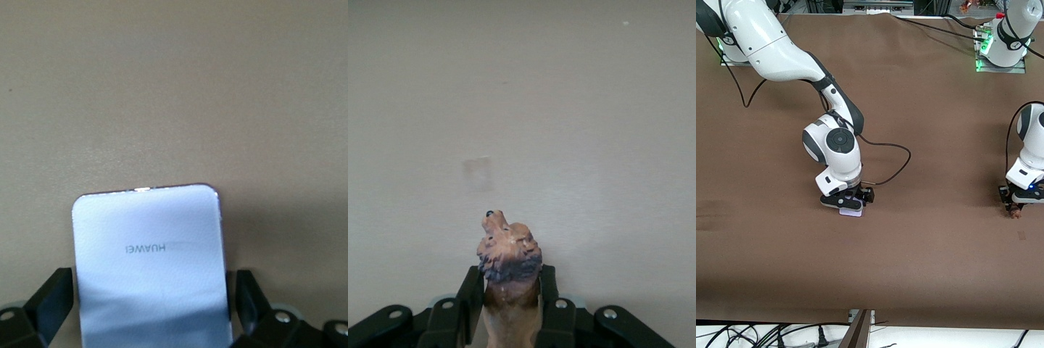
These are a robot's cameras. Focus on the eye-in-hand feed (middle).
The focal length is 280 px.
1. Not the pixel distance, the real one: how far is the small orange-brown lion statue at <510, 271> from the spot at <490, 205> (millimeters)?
Looks like 90 mm.
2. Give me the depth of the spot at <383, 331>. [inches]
Around 3.9 in.
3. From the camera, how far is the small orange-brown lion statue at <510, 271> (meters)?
About 0.132 m.
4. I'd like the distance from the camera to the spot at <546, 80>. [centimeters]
Estimated at 24.5 cm.
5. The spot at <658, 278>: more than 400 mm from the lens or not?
No.
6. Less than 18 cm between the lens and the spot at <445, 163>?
No.
